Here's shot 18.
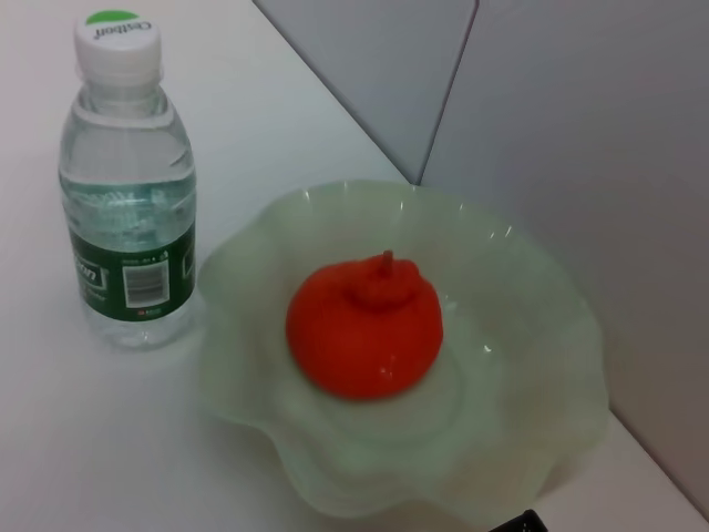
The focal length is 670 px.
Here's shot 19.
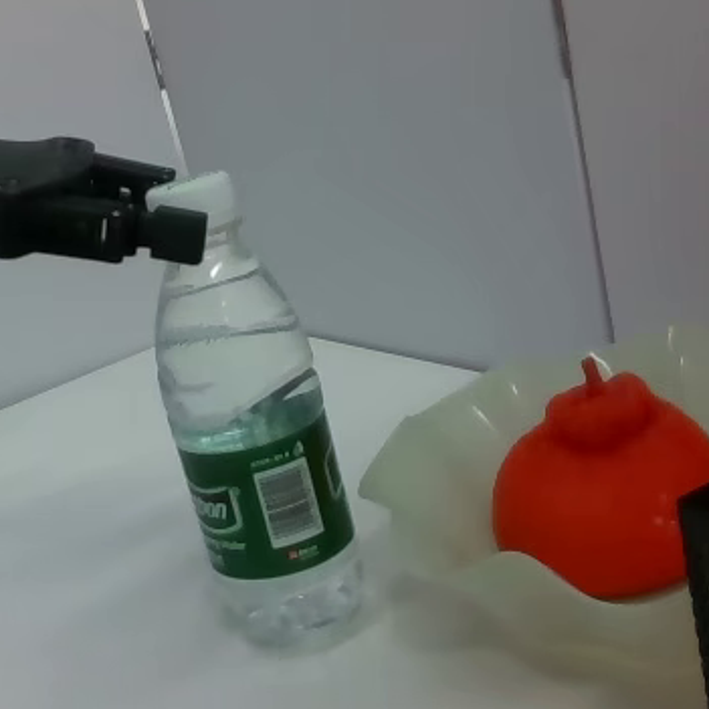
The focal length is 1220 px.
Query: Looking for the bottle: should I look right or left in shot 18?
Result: Left.
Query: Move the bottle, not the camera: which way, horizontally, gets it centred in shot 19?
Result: Right.
